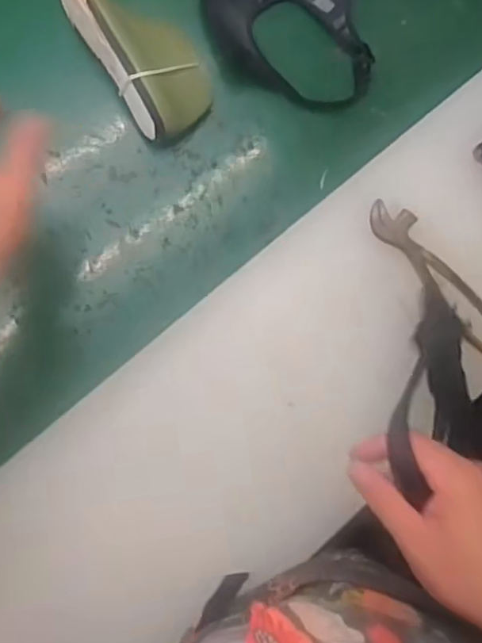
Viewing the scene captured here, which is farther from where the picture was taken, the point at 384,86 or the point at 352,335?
the point at 384,86

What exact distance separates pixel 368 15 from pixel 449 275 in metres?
0.33

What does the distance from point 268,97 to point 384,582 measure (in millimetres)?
481

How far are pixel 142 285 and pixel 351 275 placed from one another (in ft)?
0.71

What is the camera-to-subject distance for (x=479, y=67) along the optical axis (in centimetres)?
70.0

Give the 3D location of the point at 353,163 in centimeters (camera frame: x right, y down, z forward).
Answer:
(12.3, -18.3, 68.7)

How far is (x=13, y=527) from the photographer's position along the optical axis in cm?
55.2

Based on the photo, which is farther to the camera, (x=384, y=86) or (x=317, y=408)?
(x=384, y=86)

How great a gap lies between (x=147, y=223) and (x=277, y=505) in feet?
1.00

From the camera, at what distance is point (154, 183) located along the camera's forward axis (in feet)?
2.15

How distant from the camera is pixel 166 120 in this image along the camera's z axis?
61.2cm

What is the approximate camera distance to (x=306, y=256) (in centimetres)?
64.2

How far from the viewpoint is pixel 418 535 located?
443 millimetres

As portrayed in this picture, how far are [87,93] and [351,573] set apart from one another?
53.4 centimetres

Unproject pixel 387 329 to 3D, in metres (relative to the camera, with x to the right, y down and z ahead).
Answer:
(0.136, 0.000, 0.626)

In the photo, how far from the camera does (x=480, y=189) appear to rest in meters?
0.65

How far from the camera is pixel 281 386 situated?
62.4 cm

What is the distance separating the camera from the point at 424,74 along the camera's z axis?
27.81 inches

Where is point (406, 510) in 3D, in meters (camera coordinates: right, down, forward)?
(0.104, 0.117, 0.450)
